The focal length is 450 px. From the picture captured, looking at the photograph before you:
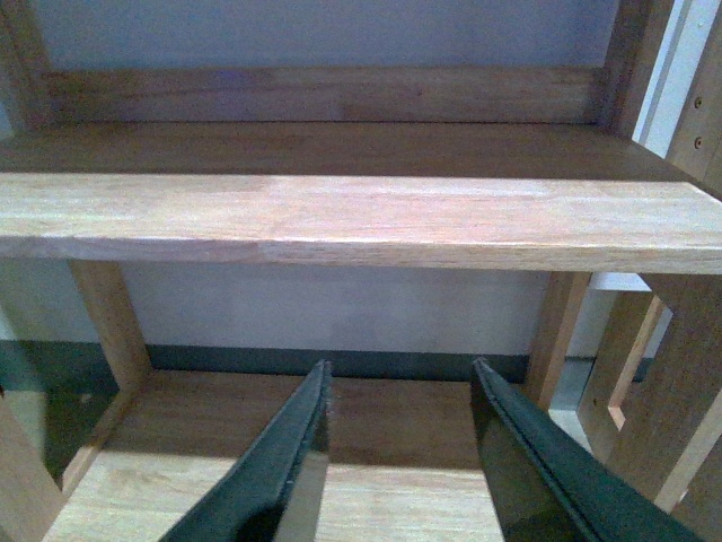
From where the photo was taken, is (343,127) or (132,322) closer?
(343,127)

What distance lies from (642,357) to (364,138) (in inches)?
18.30

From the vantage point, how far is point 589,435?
680 mm

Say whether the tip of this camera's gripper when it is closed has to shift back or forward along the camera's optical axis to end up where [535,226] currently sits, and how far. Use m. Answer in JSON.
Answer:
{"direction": "forward", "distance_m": 0.178}

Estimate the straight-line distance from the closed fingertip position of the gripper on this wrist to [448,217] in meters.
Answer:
0.206

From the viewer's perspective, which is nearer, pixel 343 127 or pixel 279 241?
pixel 279 241

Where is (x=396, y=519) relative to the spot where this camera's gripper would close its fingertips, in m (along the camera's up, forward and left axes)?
(-0.266, 0.429, -0.034)

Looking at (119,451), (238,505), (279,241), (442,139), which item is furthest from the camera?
(119,451)

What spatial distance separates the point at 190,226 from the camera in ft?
0.937

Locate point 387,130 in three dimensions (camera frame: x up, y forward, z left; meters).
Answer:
(0.154, 0.473, -0.028)

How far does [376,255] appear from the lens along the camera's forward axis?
0.268 meters

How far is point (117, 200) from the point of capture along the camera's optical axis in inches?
12.81

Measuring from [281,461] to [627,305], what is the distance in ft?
2.065

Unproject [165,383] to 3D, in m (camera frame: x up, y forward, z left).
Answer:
(-0.177, 0.740, 0.324)

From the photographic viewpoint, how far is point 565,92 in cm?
47.8

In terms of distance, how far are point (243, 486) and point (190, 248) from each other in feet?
0.759

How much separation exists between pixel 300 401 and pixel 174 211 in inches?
10.21

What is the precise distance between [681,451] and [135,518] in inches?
22.84

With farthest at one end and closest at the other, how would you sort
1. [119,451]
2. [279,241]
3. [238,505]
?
[119,451] > [279,241] > [238,505]

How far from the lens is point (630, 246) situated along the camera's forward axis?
0.256 m

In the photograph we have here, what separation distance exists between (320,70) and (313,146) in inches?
4.09

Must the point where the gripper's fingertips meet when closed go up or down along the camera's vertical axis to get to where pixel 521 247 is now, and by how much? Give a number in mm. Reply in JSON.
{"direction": "up", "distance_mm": 39}

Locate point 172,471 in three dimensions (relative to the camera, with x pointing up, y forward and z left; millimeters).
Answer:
(-262, 599, 254)

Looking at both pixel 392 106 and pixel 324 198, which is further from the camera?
pixel 392 106

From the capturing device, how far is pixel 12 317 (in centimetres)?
72.0

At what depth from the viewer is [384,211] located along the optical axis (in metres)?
0.300

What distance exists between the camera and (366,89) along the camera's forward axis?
483mm
